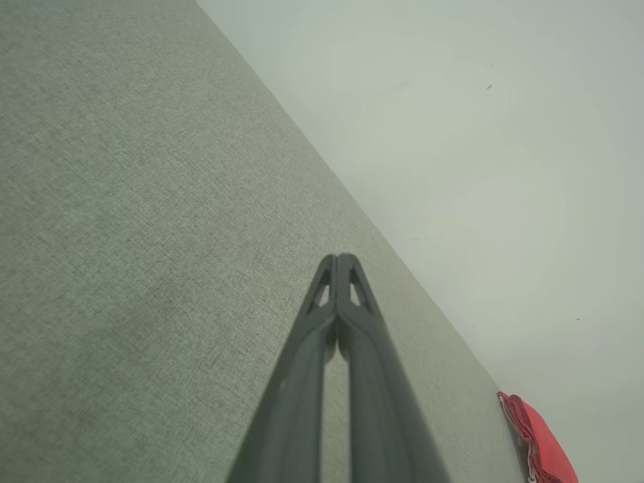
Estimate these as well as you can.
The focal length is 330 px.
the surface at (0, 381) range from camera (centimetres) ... 11.6
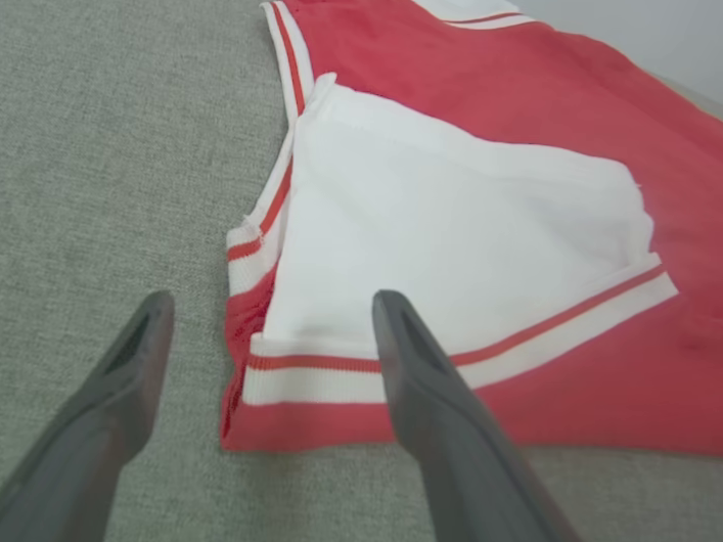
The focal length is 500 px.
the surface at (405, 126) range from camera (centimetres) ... 21.6
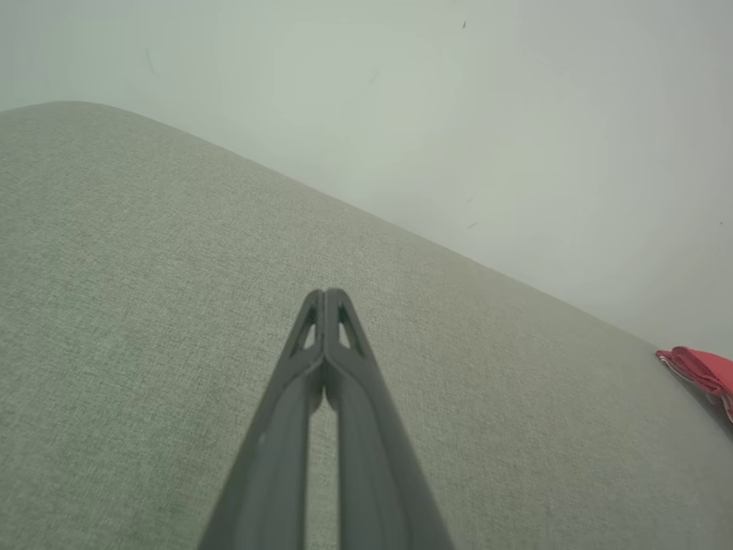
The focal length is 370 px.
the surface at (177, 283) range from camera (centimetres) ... 22.5
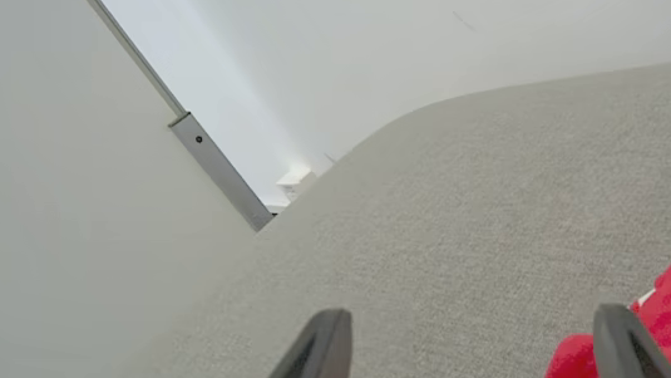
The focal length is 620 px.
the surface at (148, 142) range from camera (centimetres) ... 123.6
